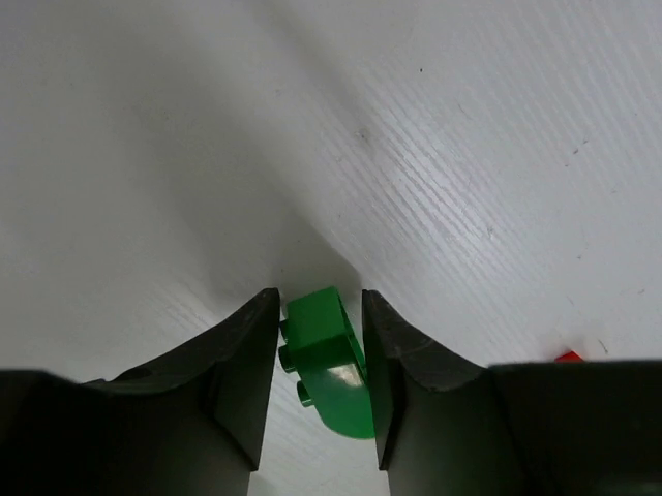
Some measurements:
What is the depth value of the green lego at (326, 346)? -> It's about 13.2 cm away.
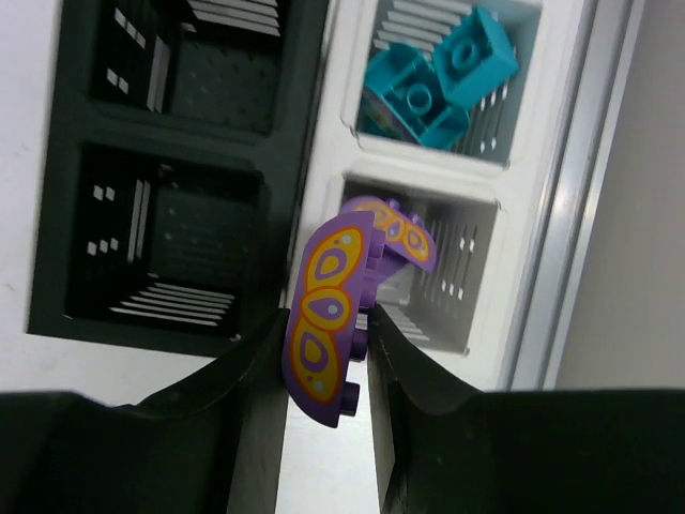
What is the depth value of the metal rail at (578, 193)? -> It's about 36.3 cm away.
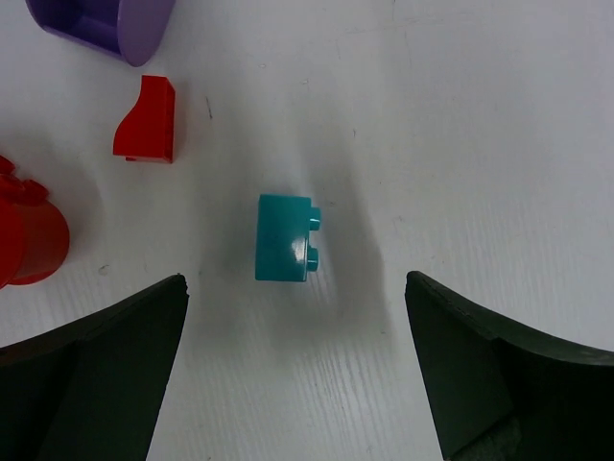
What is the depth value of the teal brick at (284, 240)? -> It's about 14.0 cm away.
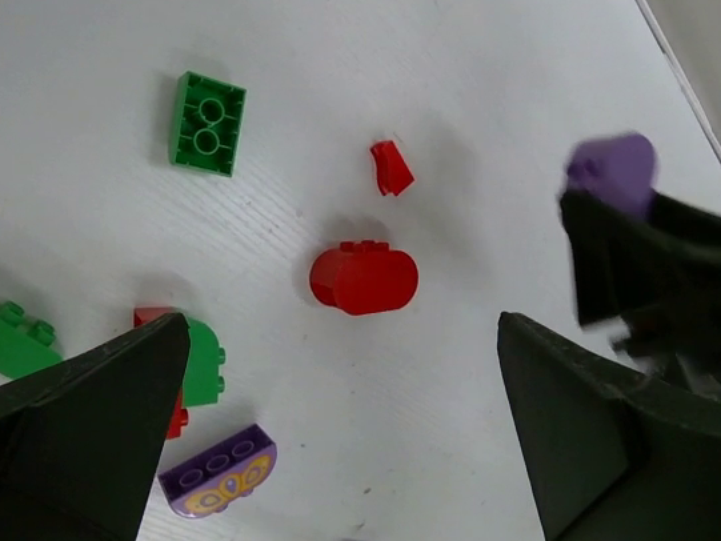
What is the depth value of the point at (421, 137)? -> It's about 36.6 cm away.
